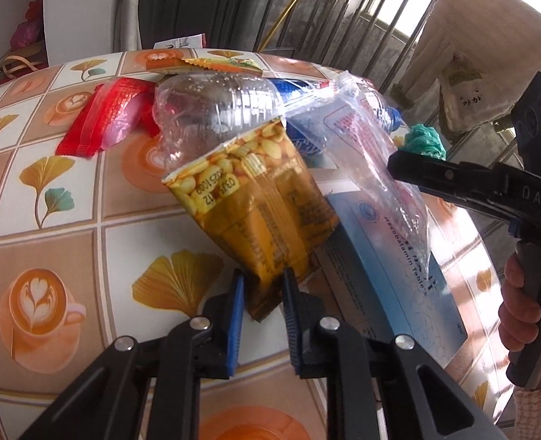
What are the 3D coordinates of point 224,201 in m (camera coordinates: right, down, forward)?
(-0.019, -0.008, 0.102)

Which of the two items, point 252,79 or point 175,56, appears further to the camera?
point 175,56

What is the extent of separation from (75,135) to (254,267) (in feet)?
0.532

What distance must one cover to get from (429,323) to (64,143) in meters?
0.270

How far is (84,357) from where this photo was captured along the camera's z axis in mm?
78

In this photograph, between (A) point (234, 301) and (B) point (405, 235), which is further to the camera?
(B) point (405, 235)

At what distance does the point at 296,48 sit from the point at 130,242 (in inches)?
67.34

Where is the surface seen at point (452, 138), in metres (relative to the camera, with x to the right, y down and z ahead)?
(0.608, -0.267, 0.620)

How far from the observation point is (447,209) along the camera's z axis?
9.18 inches

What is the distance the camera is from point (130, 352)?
2.25 inches

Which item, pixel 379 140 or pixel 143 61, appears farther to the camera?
pixel 143 61

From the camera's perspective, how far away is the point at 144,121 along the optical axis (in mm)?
163

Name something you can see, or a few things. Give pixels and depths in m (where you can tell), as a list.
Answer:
- tiled-pattern bench (38, 190)
- yellow foil peanut snack packet (255, 204): 0.106 m

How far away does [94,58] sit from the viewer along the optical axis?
0.691 ft

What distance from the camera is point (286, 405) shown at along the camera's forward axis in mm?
97

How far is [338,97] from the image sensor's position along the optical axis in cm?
14.4

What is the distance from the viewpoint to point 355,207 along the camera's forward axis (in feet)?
0.453

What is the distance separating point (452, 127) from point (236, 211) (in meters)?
0.826
